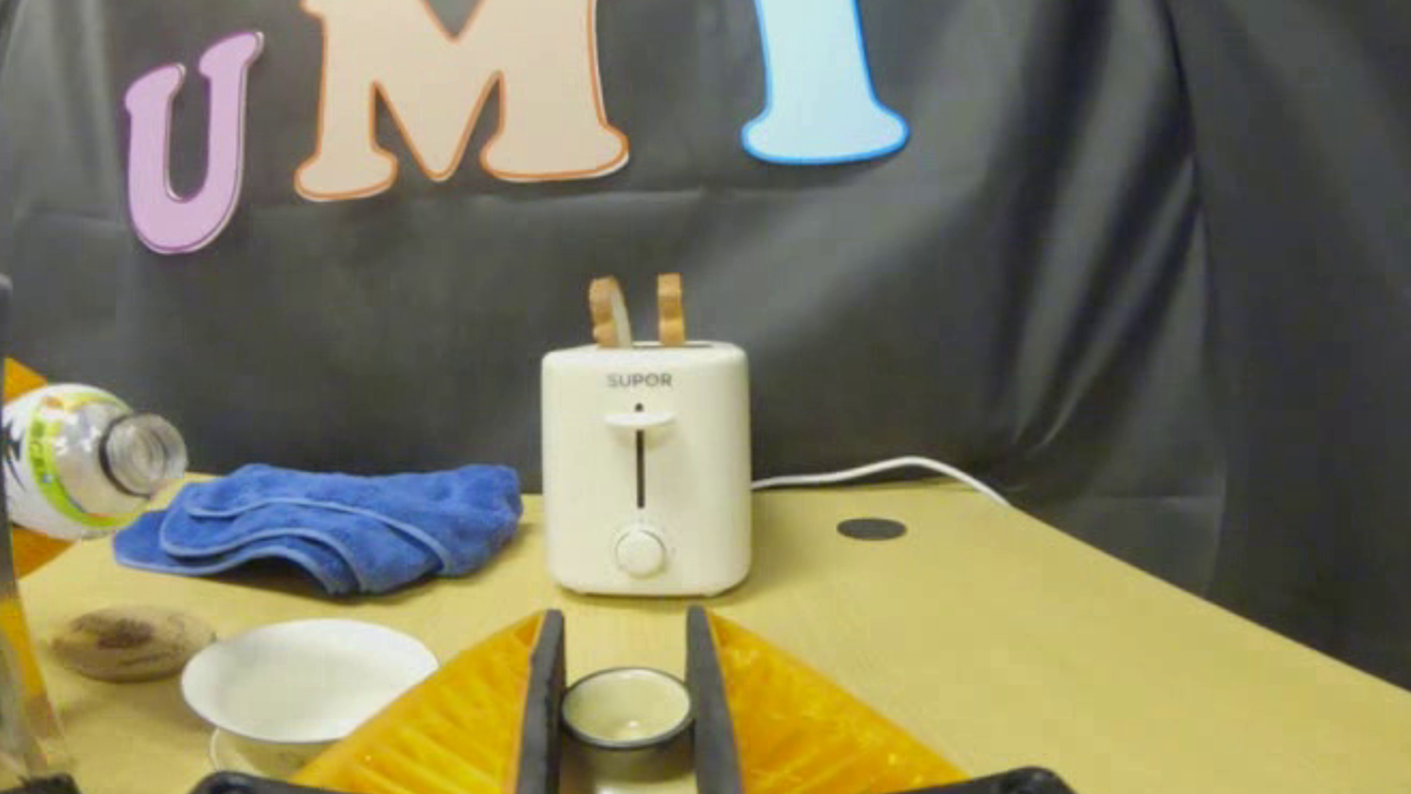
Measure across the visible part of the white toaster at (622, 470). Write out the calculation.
Physical size ~ 13.3 cm
Edge pixels: (542, 472), (748, 467)
Size in the image = sqrt((748 - 542)**2 + (472 - 467)**2) = 206 px
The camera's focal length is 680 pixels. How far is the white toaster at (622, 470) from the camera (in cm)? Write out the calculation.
Depth = focal length * physical size / size in the image = 680 * 13.3 / 206 = 43.9 cm
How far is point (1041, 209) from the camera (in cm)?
66.3
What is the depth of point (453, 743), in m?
0.088
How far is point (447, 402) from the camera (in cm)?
80.2
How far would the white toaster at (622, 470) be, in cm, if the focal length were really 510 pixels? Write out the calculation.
Depth = focal length * physical size / size in the image = 510 * 13.3 / 206 = 32.9 cm
